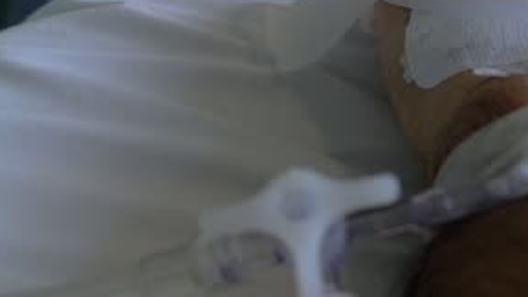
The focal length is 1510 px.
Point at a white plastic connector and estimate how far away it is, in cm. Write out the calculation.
Pixel: (296, 220)
Edges: (197, 252), (398, 189)
Size in pixels = sqrt((398 - 197)**2 + (252 - 189)**2) = 211 px
Real size ~ 4.3 cm
Depth = focal length * real size / size in pixels = 1510 * 4.3 / 211 = 30.8 cm
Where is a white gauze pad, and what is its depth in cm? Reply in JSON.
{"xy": [503, 35], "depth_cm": 40.9}
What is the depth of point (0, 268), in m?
0.385
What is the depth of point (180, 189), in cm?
42.0
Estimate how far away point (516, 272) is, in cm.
33.6
